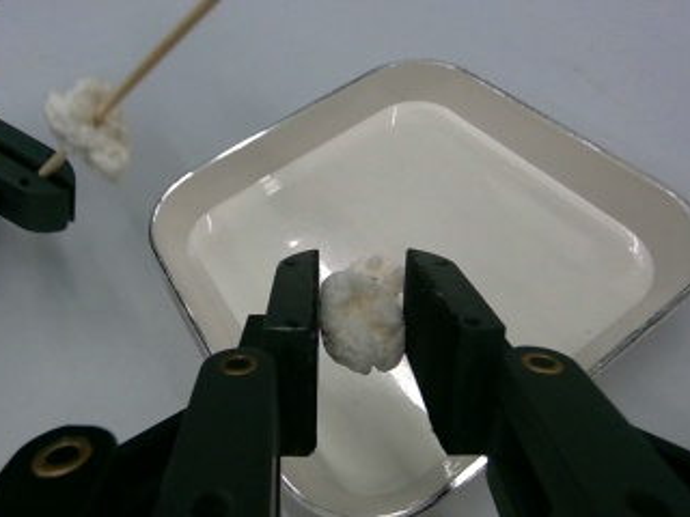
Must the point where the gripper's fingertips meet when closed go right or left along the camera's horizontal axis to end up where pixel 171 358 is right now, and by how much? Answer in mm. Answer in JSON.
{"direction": "left", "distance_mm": 66}

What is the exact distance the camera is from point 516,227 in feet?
0.574

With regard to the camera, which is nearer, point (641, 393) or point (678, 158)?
point (641, 393)

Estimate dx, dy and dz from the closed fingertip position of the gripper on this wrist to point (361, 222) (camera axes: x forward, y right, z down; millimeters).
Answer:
(74, 3, -21)

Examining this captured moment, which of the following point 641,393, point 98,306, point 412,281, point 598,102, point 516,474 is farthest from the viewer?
point 598,102

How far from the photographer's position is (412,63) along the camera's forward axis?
0.701 ft

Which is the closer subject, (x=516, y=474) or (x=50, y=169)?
(x=516, y=474)

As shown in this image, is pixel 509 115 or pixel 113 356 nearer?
pixel 113 356

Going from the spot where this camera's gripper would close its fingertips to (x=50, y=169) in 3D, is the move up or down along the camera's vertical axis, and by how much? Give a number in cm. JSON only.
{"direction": "up", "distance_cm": 3.5}

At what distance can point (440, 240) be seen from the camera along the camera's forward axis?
0.578 ft

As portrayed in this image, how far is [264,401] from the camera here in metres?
0.060

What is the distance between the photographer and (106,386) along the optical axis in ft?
0.531

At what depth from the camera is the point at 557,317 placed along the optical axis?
0.152 meters

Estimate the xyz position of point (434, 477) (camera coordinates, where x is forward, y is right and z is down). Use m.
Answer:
(0.125, 0.024, 0.058)

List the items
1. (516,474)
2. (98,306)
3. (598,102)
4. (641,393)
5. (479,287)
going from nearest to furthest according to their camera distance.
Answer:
1. (516,474)
2. (641,393)
3. (479,287)
4. (98,306)
5. (598,102)

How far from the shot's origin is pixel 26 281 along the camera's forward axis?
0.642ft

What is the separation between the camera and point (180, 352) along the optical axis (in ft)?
0.544

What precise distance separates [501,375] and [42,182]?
0.482 feet

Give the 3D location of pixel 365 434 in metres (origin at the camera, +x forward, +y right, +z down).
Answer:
(0.139, 0.006, 0.052)

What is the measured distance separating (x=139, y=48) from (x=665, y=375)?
1.077 feet

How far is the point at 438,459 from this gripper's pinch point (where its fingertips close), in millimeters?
58

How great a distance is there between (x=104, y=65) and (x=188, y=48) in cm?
5.7

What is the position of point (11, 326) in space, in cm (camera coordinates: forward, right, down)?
(18.2, -13.5, 2.8)

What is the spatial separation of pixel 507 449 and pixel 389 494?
0.073 meters

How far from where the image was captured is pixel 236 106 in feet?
0.813

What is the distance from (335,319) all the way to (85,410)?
0.118m

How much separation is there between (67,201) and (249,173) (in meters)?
0.075
